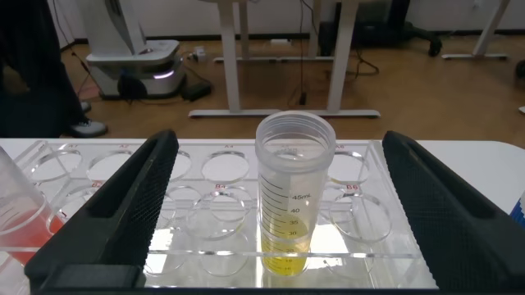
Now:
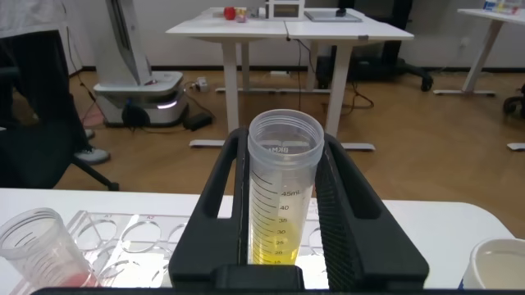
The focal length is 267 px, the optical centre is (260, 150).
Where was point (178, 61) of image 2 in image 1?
[174, 31]
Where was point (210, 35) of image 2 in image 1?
out of view
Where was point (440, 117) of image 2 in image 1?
[449, 82]
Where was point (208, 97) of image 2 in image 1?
[206, 66]
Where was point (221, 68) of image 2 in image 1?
[219, 38]
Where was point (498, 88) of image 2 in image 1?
[510, 51]
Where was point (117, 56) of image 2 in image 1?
[108, 22]
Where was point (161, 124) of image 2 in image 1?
[158, 96]
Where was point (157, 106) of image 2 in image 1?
[154, 76]
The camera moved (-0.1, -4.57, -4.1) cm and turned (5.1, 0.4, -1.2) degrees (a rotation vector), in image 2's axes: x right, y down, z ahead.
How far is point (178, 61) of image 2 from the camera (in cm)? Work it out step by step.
Match in image 1: (174, 31)
Lens distortion: small
With the camera's turn undone = (174, 31) rotated by (-5.1, -0.4, 1.2) degrees = (177, 57)
Shift in y = 57 - 61 = -4 px, too small to triangulate
Depth ≈ 308.8 cm
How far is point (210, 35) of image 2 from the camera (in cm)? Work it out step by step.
Match in image 1: out of view, so can't triangulate
Depth ≈ 127.6 cm
